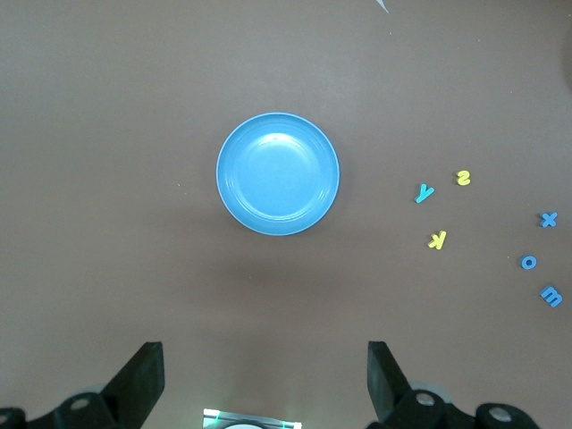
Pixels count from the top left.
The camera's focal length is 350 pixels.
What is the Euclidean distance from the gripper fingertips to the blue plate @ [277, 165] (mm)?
430 mm.

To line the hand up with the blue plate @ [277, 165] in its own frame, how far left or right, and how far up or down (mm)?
Left by 9 mm, up by 112 mm.

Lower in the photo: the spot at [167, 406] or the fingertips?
The spot at [167, 406].

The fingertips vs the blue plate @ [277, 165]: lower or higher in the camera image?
Lower.

